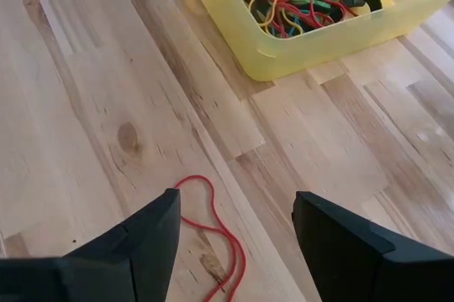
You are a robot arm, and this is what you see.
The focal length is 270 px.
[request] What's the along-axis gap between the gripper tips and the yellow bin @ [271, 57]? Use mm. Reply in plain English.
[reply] Measured along the approach axis, the fingertips are short of the yellow bin @ [271, 57] by 149 millimeters.
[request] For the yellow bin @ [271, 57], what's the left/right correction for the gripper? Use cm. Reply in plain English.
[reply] The sideways correction needed to align the end effector with the yellow bin @ [271, 57] is 4 centimeters to the right.
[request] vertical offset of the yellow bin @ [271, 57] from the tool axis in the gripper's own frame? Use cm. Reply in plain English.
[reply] In the tool frame, the vertical correction needed to align with the yellow bin @ [271, 57] is 5 centimeters up.
